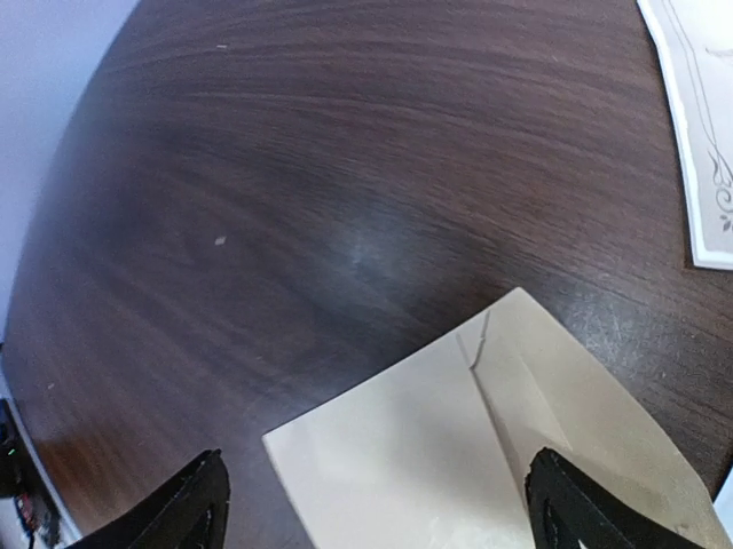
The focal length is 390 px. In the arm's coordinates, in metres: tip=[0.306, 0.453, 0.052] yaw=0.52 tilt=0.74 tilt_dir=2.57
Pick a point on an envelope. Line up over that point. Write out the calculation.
Envelope: at (414, 460)
Where the gripper would land: (422, 448)
Error right in the image ≈ -0.004 m
Error up in the image ≈ -0.005 m
Image right, in the arm's axes = (cos(yaw), sin(yaw)) = (cos(0.52), sin(0.52)) = (0.868, 0.497)
Image up, in the arm's axes = (-sin(yaw), cos(yaw)) = (-0.497, 0.868)
Move = error right × image right + error up × image up = -0.004 × (0.868, 0.497) + (-0.005) × (-0.497, 0.868) = (-0.001, -0.006) m
New position = tip + move = (0.306, 0.453) + (-0.001, -0.006) = (0.305, 0.447) m
Length of the move = √((-0.001)² + (-0.006)²) = 0.006 m
Lined up already (within 0.02 m)? 0.006 < 0.02, so yes
